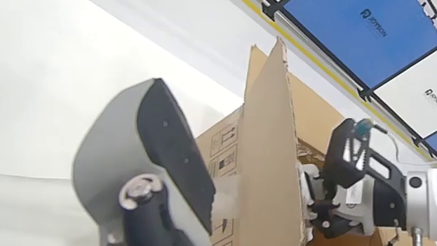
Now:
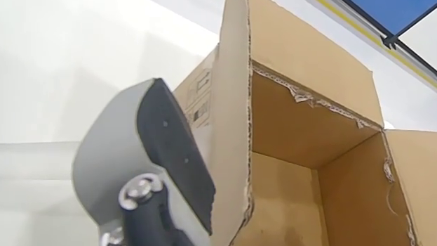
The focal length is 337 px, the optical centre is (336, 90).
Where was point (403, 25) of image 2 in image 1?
[379, 80]
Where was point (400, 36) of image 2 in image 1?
[376, 90]
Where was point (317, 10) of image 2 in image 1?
[299, 59]
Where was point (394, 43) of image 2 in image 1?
[369, 96]
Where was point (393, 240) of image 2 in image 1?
out of view
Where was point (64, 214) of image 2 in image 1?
[92, 244]
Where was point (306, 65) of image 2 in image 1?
[306, 123]
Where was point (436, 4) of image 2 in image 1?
[411, 63]
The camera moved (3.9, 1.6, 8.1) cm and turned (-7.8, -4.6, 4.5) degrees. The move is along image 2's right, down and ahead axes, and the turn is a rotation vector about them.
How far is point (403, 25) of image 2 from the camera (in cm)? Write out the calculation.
In image 1: (379, 80)
Lens distortion: small
With the camera's turn undone = (379, 80) rotated by (7.8, 4.6, -4.5) degrees = (405, 29)
Parallax in y = 29 - 25 = 4 px, too small to triangulate
Estimated depth ≈ 342.0 cm
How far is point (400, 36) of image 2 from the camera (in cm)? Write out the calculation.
In image 1: (376, 90)
Lens distortion: small
With the camera's turn undone = (376, 90) rotated by (7.8, 4.6, -4.5) degrees = (402, 39)
Parallax in y = 39 - 36 = 3 px, too small to triangulate
Estimated depth ≈ 353.2 cm
